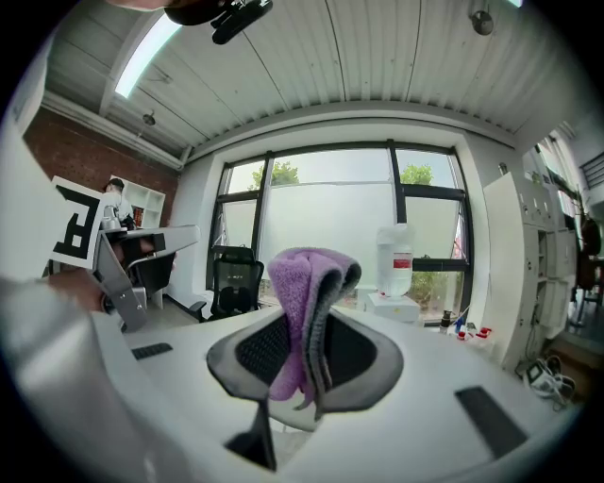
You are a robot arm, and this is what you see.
Question: What's the depth of the surface at (188, 250) in this frame, in centimeters? Digits only.
Answer: 179

Question: Depth to the surface at (280, 145), please. (Unit: centimeters) Digits only.
Answer: 175

Question: between the surface at (294, 282) and the surface at (346, 248) which is further from camera
Answer: surface at (346, 248)

Question: Along the viewing direction, how far away is the surface at (258, 141), in centimeters? Digits only.
Answer: 165

Question: Is the distance from the camera to the surface at (185, 189) greater than the distance to the surface at (423, 158)? Return a boolean.
Answer: true

Question: I need the actual distance from the surface at (294, 282) to the surface at (188, 250), not the on-screen one. (Unit: centimeters) Digits only.
Answer: 247

